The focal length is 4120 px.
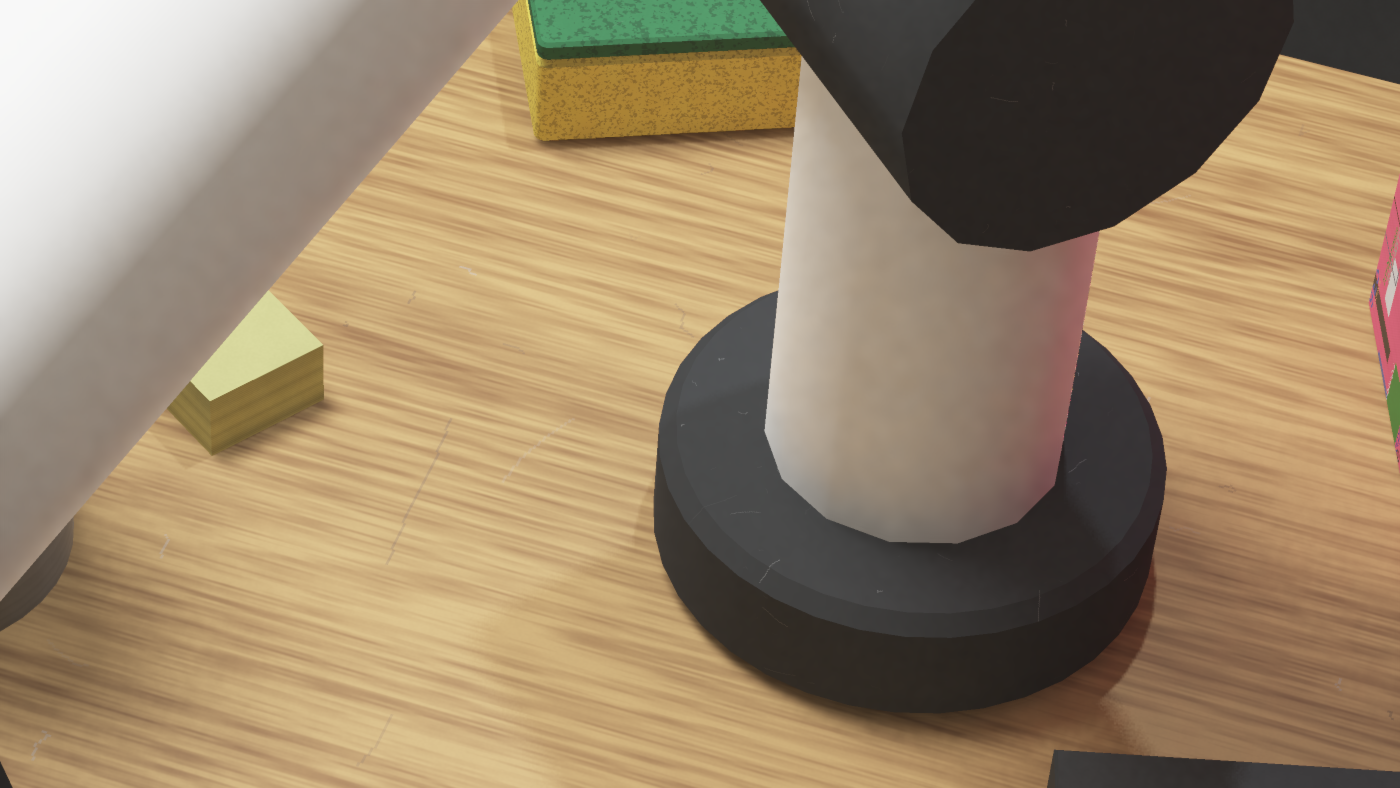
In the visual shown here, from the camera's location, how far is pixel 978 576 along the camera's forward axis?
96.2cm

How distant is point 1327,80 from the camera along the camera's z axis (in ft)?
3.768

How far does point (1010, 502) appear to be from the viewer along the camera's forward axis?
968 mm

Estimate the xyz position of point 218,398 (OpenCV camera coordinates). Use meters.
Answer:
(-0.118, 0.001, 1.011)

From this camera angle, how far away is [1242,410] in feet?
3.462

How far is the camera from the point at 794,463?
0.972 meters

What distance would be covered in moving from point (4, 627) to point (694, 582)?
0.164 metres

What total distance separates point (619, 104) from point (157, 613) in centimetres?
20.6

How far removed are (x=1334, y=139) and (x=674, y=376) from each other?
0.228m

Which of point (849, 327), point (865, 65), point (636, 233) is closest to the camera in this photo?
point (865, 65)

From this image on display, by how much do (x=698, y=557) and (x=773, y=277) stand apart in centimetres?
12.7

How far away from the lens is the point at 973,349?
92.3 centimetres

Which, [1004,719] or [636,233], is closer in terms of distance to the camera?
[1004,719]

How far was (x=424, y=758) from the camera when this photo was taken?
959 millimetres

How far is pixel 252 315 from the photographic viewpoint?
40.58 inches

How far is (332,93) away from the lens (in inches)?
25.53

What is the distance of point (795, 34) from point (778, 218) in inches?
8.61

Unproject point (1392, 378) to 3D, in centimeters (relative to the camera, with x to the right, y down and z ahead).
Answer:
(17.7, -0.4, 105.3)

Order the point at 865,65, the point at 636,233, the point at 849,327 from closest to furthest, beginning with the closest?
1. the point at 865,65
2. the point at 849,327
3. the point at 636,233

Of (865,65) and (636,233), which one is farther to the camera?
(636,233)

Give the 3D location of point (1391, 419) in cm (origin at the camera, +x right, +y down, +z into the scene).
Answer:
(17.7, 0.7, 105.3)

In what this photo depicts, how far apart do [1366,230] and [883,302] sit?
0.770 ft
